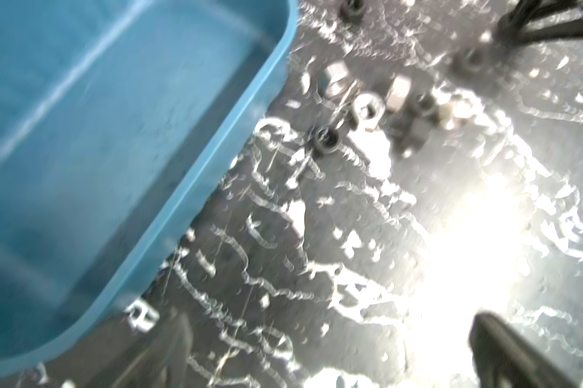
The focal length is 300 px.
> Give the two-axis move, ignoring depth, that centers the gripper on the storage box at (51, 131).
left 201 millimetres, up 7 millimetres
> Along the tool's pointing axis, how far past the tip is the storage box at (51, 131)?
~138 millimetres
